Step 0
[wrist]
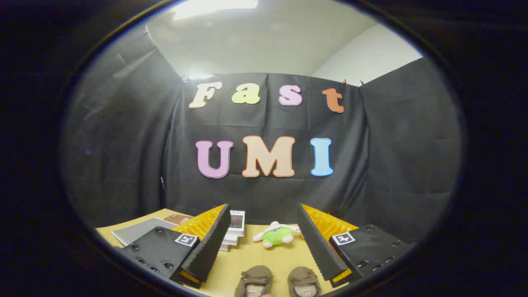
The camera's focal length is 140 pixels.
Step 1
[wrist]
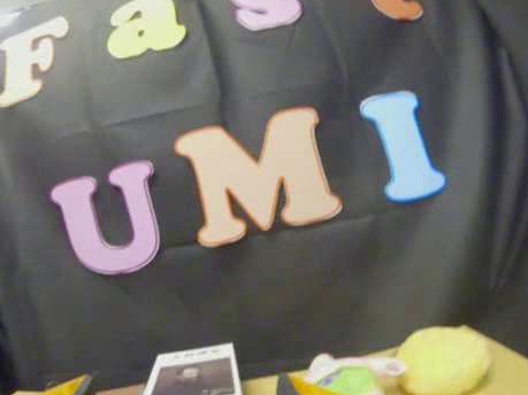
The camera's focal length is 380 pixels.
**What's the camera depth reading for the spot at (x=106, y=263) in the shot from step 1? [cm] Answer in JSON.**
{"value_cm": 96.0}

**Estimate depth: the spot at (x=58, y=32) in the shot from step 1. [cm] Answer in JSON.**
{"value_cm": 101.4}

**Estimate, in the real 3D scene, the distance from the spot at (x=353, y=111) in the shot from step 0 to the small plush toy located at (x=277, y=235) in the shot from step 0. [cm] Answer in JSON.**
{"value_cm": 126.1}

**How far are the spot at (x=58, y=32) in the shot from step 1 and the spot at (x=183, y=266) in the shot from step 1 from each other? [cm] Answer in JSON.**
{"value_cm": 97.1}

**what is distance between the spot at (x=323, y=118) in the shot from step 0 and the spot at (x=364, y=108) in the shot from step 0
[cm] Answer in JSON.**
{"value_cm": 52.9}

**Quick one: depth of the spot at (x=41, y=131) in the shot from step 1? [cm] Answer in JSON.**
{"value_cm": 99.4}

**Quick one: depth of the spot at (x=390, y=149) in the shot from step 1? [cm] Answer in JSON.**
{"value_cm": 95.6}

